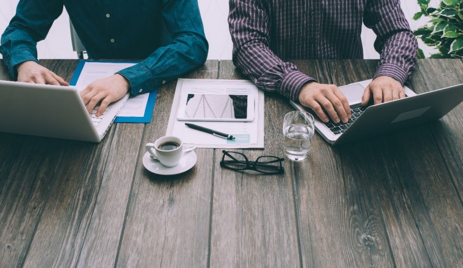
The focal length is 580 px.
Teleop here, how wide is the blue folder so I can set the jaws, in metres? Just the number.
0.22
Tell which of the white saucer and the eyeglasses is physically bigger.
eyeglasses
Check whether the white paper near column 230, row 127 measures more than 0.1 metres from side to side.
yes
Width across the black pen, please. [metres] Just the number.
0.01
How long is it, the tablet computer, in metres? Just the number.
0.18
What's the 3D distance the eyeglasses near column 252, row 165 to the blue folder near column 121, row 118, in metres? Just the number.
0.35
